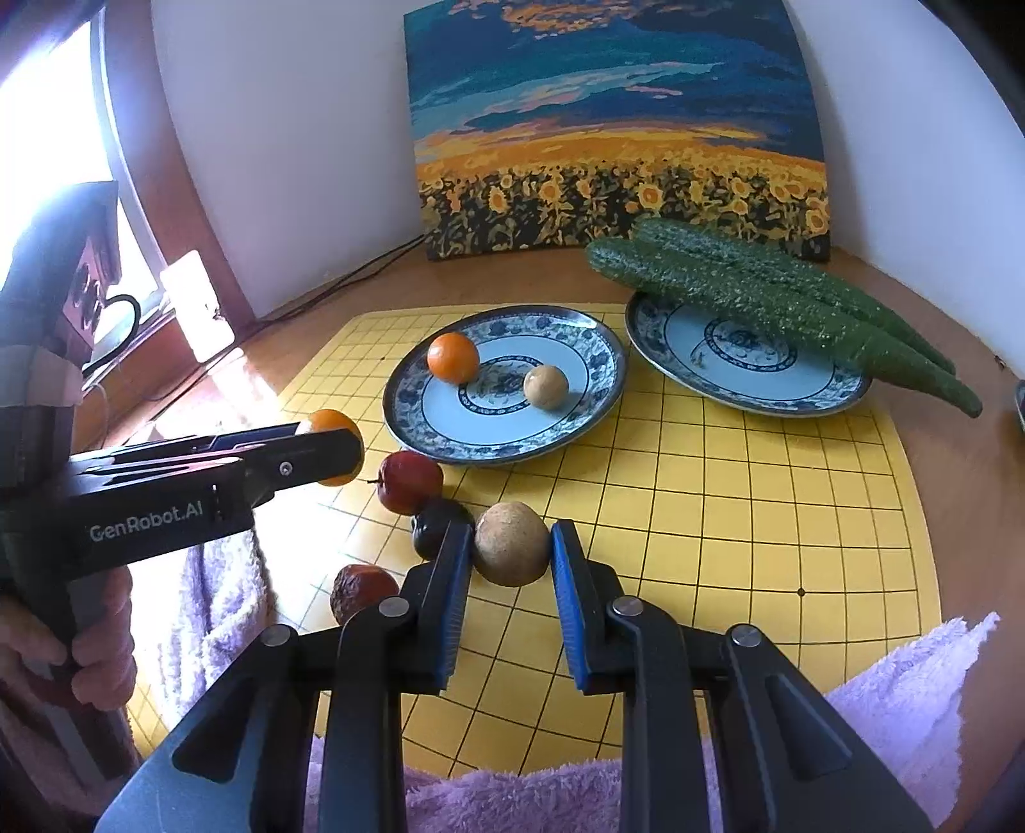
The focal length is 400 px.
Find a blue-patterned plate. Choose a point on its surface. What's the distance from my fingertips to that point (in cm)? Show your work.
Where the fingertips would meet: at (516, 539), depth ~ 12.9 cm
Blue-patterned plate: at (478, 423), depth ~ 21.9 cm
Forward = object depth - fingertip depth = 21.9 - 12.9 = 9.0 cm
Right of the fingertips ~ -2.0 cm
Down from the fingertips ~ -4.0 cm
Total distance = sqrt(forward**2 + right**2 + down**2) = sqrt(9.0**2 + (-2.0)**2 + (-4.0)**2) = 10.0 cm
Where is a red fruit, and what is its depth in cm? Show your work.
Location: (410, 478)
Edge pixels: (378, 477), (441, 490)
Span in pixels = sqrt((441 - 378)**2 + (490 - 477)**2) = 64 px
True span ~ 3.0 cm
Distance from the camera = focal length * true span / span in pixels = 400 * 3.0 / 64 = 18.8 cm
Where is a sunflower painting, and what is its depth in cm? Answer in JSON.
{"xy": [564, 122], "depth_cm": 33.5}
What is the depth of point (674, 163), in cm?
32.3
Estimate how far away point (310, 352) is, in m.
0.355
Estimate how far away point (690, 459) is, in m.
0.180
